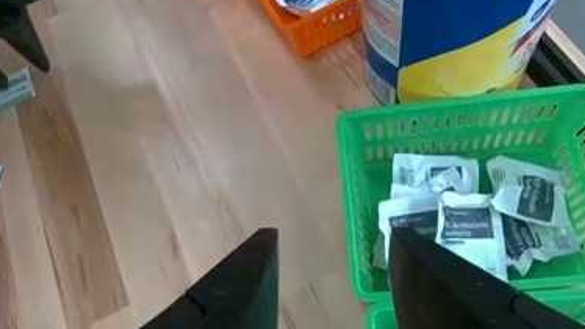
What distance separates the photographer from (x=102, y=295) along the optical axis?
0.337m

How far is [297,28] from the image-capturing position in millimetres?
359

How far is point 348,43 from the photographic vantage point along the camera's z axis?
396 mm

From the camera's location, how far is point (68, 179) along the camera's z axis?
37.7 centimetres

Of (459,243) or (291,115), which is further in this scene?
(291,115)

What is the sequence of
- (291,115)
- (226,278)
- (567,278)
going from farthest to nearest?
(291,115) → (567,278) → (226,278)

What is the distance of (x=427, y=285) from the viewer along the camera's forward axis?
82 millimetres

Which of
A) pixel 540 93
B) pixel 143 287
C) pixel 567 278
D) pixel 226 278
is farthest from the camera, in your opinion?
pixel 143 287

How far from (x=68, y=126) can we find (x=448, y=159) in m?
0.288

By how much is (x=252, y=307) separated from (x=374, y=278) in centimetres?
24.4

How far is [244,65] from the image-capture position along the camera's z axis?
1.314ft

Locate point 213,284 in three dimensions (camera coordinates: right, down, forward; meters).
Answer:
(-0.012, 0.018, 0.077)

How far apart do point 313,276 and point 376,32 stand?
0.155 meters

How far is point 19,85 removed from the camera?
420 mm

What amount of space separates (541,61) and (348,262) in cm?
19.4

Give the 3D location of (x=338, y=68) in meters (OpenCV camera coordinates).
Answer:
(0.035, -0.074, 0.388)

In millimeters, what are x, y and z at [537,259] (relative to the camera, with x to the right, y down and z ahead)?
(145, 56, 299)

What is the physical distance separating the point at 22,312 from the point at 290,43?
0.274 meters

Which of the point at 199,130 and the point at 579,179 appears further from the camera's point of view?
the point at 199,130

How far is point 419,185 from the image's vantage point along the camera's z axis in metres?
0.324

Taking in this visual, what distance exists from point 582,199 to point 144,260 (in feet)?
0.919

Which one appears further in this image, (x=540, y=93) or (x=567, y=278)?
(x=540, y=93)

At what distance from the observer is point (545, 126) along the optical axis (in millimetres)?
318
